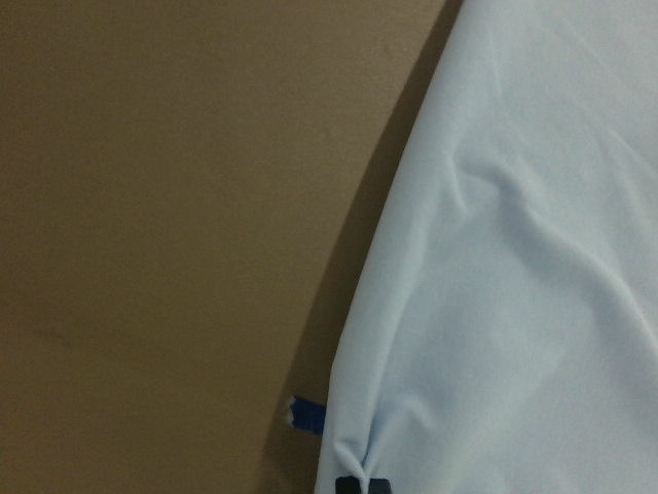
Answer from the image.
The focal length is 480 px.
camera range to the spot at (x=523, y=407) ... 20 centimetres.
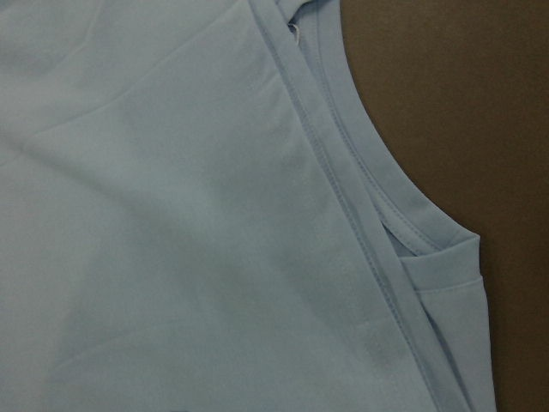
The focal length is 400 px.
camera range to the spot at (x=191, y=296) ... 25 centimetres.
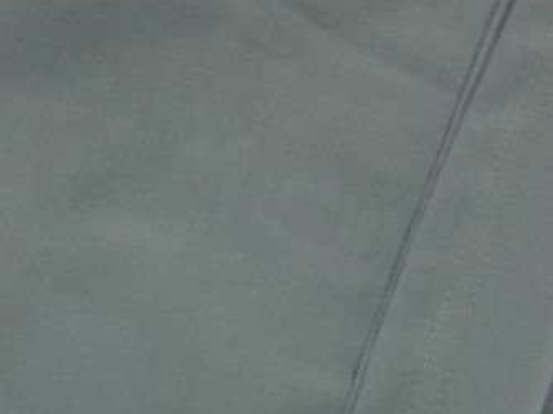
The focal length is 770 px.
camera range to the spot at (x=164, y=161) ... 19 centimetres.
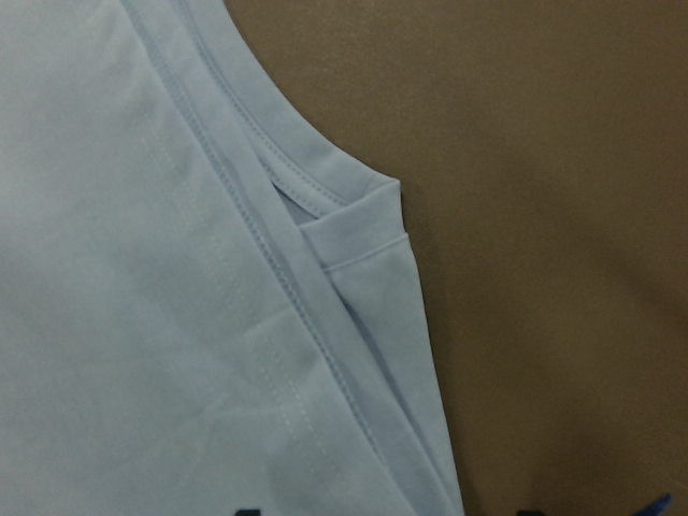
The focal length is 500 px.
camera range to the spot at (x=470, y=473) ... 15 centimetres.
